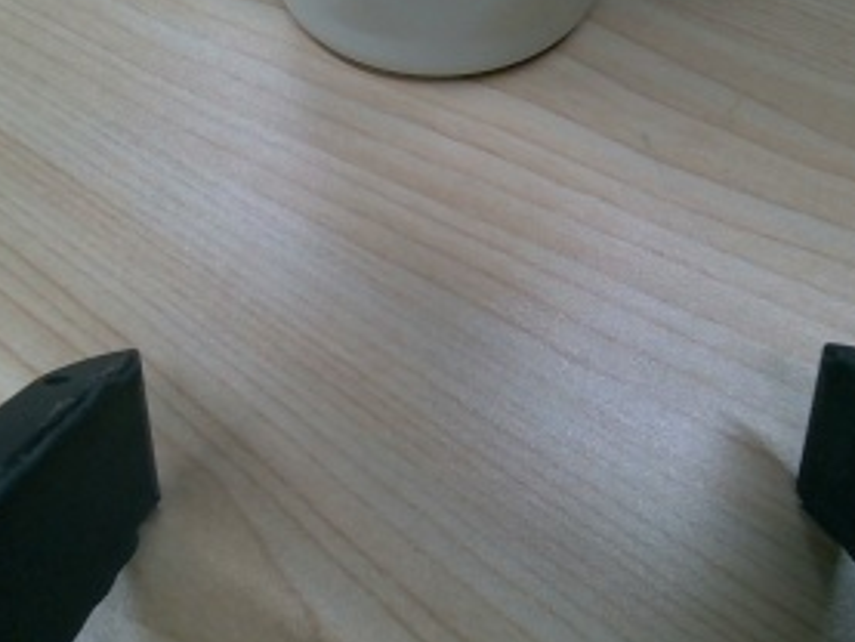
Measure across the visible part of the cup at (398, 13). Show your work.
True span ~ 5.9 cm
Edge pixels: (294, 13), (584, 13)
Span in the image = 584 - 294 = 290 px
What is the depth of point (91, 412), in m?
0.068
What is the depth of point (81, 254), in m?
0.115
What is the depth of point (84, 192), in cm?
12.1
